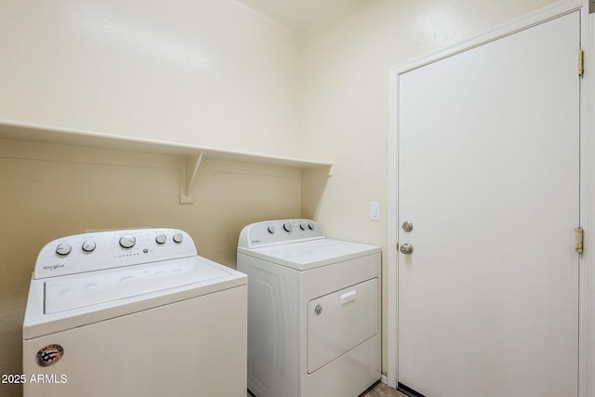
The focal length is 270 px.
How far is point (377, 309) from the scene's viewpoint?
5.76 ft

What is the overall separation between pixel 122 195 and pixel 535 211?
207 cm

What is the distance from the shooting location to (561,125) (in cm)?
117

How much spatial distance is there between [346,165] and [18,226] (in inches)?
73.0

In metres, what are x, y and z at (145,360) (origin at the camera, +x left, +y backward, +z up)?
(0.50, -0.89, -0.53)

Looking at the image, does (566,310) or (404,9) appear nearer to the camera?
(566,310)

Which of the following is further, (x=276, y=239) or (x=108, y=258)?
(x=276, y=239)

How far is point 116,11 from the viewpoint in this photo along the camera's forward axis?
149 centimetres

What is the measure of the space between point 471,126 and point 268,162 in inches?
49.4

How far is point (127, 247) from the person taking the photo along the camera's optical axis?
1.30 meters

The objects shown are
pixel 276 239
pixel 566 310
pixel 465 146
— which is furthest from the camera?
pixel 276 239

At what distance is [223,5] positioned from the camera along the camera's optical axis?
1899 millimetres

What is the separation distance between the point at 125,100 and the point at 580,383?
2528 millimetres

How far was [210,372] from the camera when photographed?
1.03 metres

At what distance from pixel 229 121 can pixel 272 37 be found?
85 cm

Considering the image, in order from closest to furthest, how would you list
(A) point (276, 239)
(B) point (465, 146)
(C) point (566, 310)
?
1. (C) point (566, 310)
2. (B) point (465, 146)
3. (A) point (276, 239)

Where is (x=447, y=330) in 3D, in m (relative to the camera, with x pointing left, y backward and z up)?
(-0.83, -1.50, -0.73)

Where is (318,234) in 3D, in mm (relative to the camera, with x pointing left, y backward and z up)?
(-164, -2141, -285)

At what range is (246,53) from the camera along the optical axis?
80.5 inches

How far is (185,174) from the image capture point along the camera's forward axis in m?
1.72

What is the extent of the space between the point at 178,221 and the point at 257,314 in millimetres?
741

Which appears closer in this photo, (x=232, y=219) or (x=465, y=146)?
(x=465, y=146)

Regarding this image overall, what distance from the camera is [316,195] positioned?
2.27 m
